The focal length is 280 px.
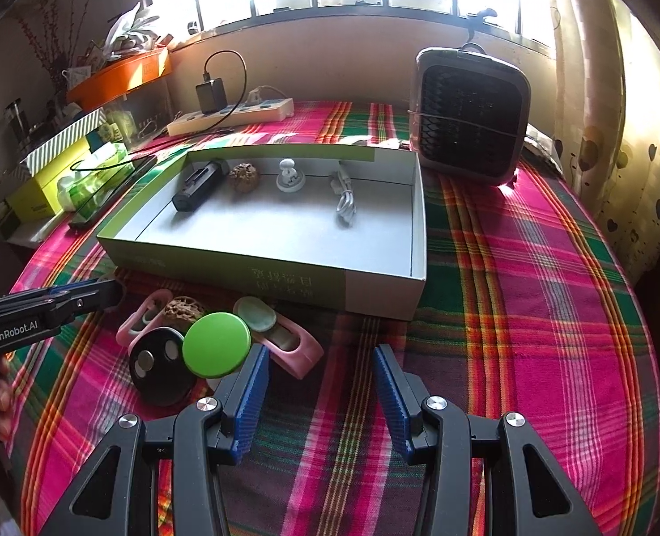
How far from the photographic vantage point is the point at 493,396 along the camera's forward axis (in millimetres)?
113

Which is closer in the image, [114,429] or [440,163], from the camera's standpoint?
[114,429]

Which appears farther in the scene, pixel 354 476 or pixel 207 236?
pixel 207 236

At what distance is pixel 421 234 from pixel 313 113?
0.382 metres

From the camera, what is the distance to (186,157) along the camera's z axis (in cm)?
25.6

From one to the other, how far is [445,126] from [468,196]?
70mm

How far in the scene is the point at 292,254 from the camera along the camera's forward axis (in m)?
0.185

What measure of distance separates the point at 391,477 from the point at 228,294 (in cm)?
13.8

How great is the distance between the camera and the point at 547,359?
12.1 cm

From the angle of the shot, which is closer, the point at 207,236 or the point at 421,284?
the point at 421,284

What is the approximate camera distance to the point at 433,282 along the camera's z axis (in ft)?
0.540

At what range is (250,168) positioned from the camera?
0.235 meters

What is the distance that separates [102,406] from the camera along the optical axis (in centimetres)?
10.9

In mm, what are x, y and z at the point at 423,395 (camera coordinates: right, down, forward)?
(31, 42, 81)

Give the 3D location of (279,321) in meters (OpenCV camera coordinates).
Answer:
(-0.024, 0.025, 0.127)

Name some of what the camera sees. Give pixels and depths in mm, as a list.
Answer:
- green cap (216,345): 110 mm

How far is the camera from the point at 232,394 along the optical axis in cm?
8.0

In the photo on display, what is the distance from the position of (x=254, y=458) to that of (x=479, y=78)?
309 mm
